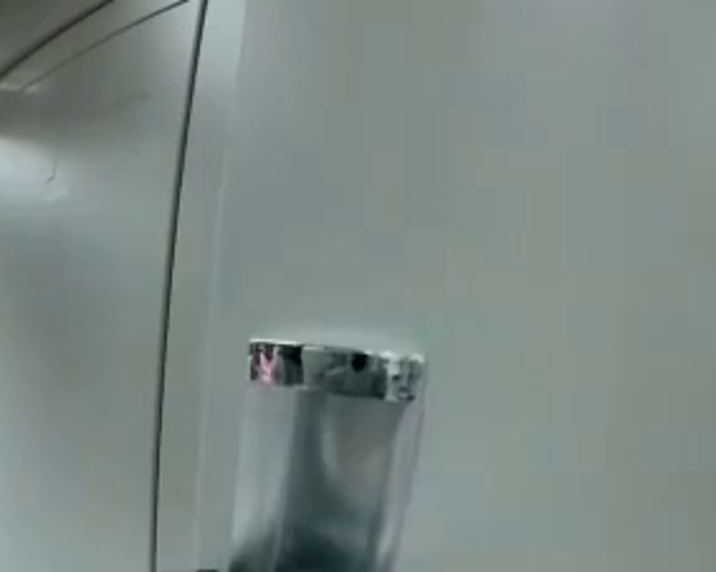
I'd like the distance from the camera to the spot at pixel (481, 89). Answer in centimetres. 11.0cm
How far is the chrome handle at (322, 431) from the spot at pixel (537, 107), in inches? 4.3in
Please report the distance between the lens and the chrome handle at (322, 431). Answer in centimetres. 10.7cm
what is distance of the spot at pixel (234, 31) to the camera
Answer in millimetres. 132mm
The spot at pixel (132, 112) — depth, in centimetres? 14.0cm
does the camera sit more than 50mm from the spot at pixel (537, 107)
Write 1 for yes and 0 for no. 1
